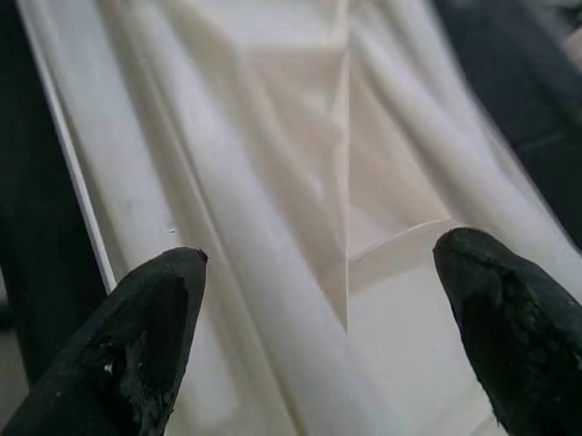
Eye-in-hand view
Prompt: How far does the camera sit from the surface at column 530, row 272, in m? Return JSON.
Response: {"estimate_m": 0.071}

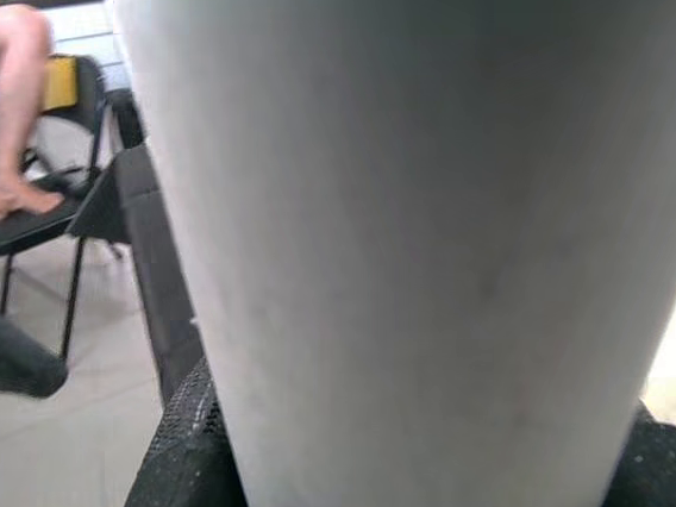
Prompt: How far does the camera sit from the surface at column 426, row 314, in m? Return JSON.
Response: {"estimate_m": 0.048}

